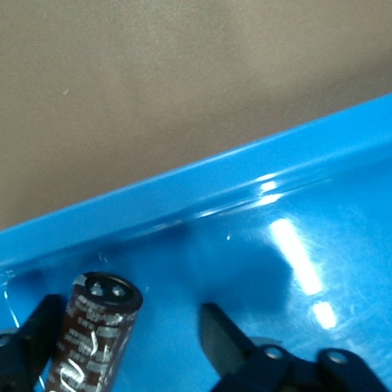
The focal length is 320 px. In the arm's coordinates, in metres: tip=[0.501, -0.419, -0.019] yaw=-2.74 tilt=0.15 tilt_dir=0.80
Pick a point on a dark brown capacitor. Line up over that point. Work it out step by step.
Dark brown capacitor: pixel (97, 335)
Spot straight below the gripper: (132, 319)
Gap right in the image: about -0.005 m
Gap up in the image: about 0.017 m (as if seen from straight overhead; perspective puts the point's pixel below the landing spot)
Image right, in the arm's axes = (cos(yaw), sin(yaw)) = (cos(-2.74), sin(-2.74)) = (-0.920, -0.391)
Image up, in the arm's axes = (-sin(yaw), cos(yaw)) = (0.391, -0.920)
Move = gap right * image right + gap up * image up = -0.005 * (-0.920, -0.391) + 0.017 * (0.391, -0.920) = (0.011, -0.014) m
Goal = tip + move = (0.501, -0.419) + (0.011, -0.014) = (0.512, -0.433) m
Distance to move = sqrt(0.011^2 + (-0.014)^2) = 0.018 m
Already lined up (within 0.02 m)? 0.018 < 0.02, so yes
